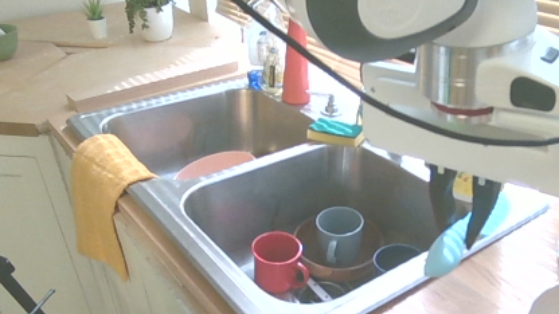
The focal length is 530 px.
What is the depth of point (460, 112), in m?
0.407
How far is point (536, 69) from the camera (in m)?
0.355
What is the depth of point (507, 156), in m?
0.420
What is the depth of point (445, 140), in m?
0.449
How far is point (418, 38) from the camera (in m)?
0.320
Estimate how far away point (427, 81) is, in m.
0.397
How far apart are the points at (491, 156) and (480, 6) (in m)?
0.129
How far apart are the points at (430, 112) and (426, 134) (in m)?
0.022
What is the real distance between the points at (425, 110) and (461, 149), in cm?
4.5
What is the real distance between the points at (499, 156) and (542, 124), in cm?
4.8
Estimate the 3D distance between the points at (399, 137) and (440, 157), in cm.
4.1
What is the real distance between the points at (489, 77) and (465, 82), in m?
0.017
